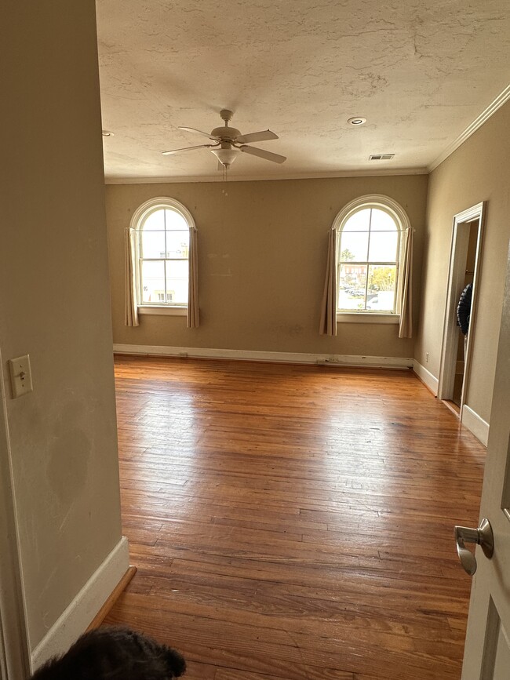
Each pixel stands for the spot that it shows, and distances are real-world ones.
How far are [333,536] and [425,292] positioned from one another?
4.25 metres

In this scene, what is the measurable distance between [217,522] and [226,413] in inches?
69.0

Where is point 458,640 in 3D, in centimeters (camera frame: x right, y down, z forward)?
(81, 120, 145)

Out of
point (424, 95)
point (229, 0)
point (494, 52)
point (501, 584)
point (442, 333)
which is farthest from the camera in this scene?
point (442, 333)

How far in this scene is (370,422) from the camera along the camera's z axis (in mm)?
3699

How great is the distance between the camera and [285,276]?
19.4ft

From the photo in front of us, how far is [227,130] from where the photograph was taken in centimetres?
325

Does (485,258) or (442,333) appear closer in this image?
(485,258)

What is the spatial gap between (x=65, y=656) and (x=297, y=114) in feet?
13.1

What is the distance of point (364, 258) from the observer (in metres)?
5.75

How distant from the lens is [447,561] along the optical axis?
1849 millimetres

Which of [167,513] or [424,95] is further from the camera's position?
[424,95]

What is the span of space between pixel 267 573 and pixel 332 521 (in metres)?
0.56

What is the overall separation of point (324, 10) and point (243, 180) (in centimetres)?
382

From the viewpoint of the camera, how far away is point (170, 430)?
3.42 metres

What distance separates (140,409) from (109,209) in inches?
156

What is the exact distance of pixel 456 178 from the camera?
4.09 m

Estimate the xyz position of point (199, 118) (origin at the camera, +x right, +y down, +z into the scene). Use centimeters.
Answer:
(-54, -217, 354)

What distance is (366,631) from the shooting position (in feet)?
4.85

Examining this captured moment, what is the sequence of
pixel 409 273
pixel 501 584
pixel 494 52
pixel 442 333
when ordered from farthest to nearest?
pixel 409 273, pixel 442 333, pixel 494 52, pixel 501 584

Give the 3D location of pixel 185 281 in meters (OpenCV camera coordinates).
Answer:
(-1.21, -1.03, 6.32)

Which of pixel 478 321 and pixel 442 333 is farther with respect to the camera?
pixel 442 333

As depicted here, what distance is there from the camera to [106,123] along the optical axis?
12.2 feet
